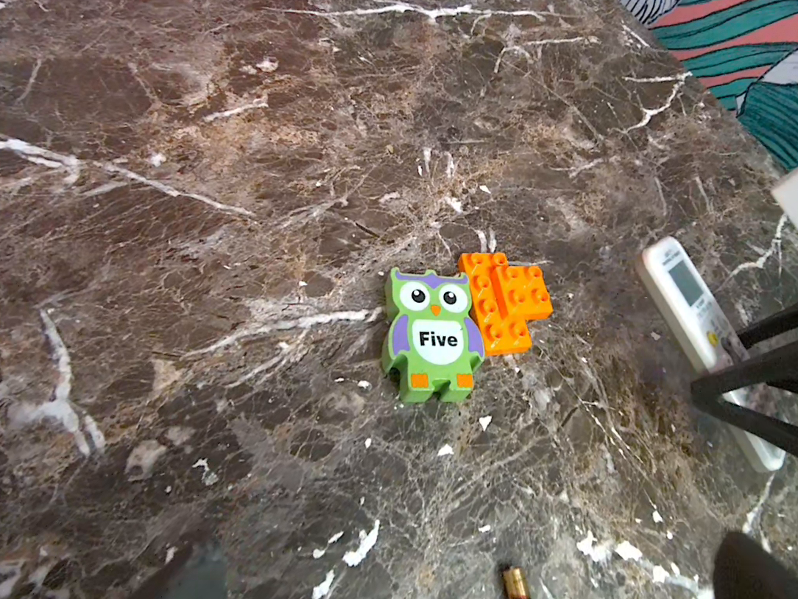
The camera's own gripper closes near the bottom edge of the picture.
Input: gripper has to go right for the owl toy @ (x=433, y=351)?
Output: No.
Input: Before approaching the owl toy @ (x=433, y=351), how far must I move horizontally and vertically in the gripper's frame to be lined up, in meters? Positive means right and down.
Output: [-0.015, 0.066]
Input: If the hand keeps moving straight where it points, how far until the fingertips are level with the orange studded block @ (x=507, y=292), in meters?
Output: 0.205
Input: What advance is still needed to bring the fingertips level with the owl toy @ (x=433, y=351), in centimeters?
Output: 16.1
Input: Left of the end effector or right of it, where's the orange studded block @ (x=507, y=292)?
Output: right
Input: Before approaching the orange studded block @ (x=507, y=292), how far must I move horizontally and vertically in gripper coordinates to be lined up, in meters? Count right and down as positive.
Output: [0.029, 0.057]
